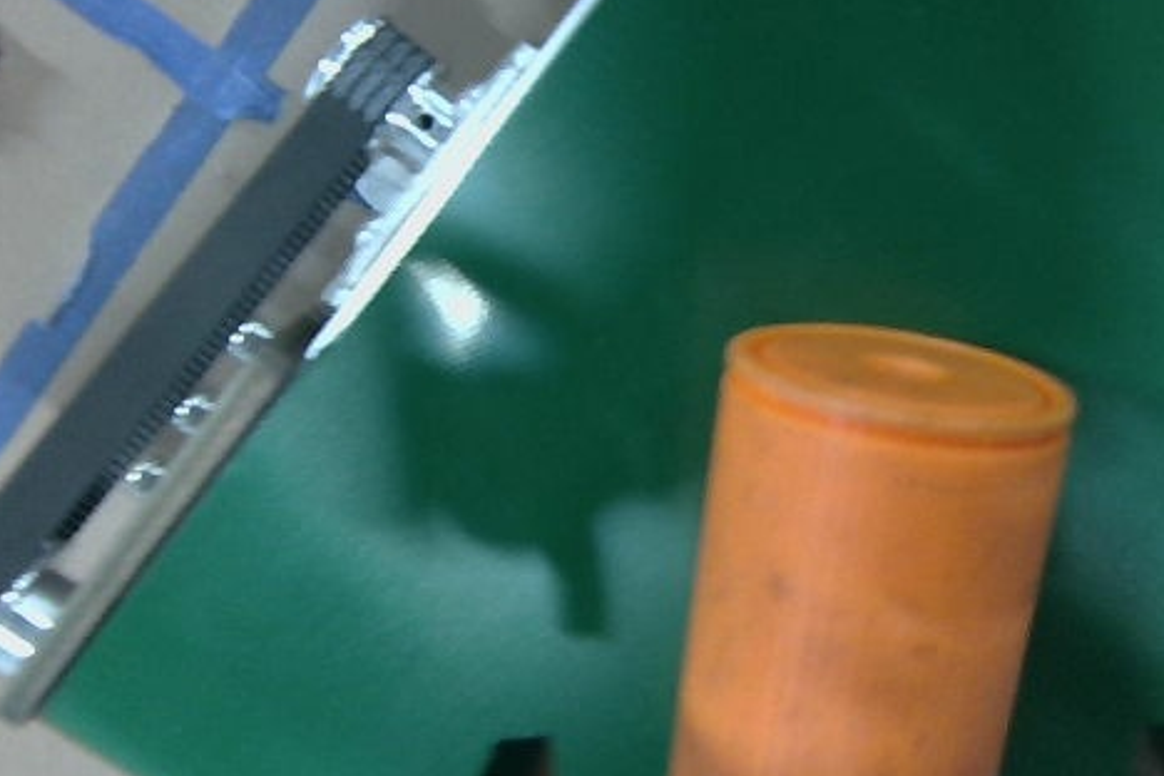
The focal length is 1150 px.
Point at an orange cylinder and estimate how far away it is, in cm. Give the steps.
Pixel: (864, 635)
Opposite edges: (690, 625), (1020, 671)
Apparent size = √((1020 - 690)² + (671 - 625)²) = 333 px
Actual size ≈ 4.5 cm
Distance from the camera = focal length · actual size / apparent size = 1150 · 4.5 / 333 = 15.5 cm
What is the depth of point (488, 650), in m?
0.179
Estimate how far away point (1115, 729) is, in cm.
18.8
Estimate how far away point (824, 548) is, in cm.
14.4
